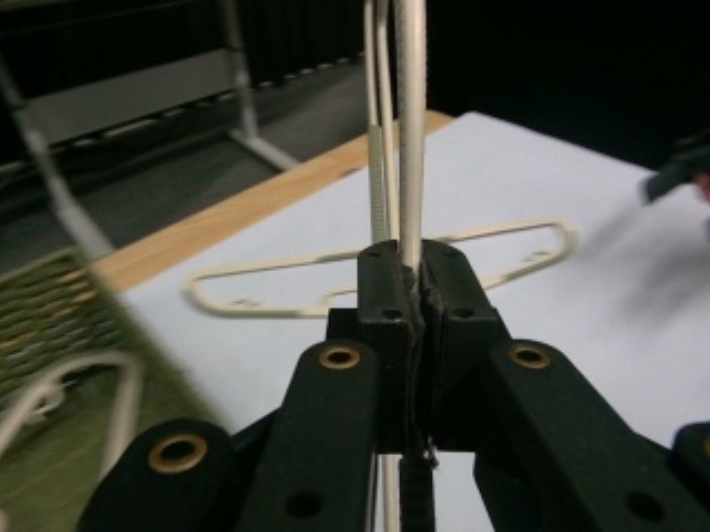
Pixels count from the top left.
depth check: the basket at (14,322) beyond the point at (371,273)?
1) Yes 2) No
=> 1
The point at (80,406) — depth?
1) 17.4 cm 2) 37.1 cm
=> 2
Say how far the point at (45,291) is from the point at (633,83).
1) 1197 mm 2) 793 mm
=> 1
